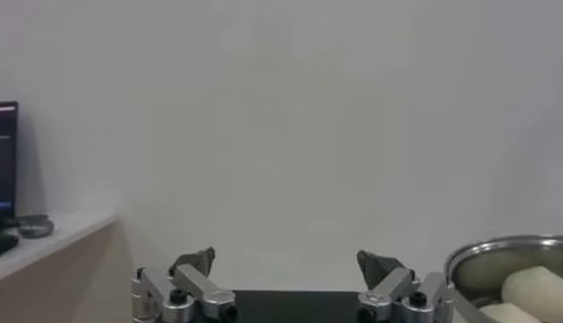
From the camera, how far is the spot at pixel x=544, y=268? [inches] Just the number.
16.6
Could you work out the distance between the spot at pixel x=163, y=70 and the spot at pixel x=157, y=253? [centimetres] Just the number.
39.0
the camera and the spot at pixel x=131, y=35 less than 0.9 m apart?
Yes
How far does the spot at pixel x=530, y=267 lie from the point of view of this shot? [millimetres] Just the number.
443
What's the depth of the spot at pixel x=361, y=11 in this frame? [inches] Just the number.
26.0
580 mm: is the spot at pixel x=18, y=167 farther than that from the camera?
Yes
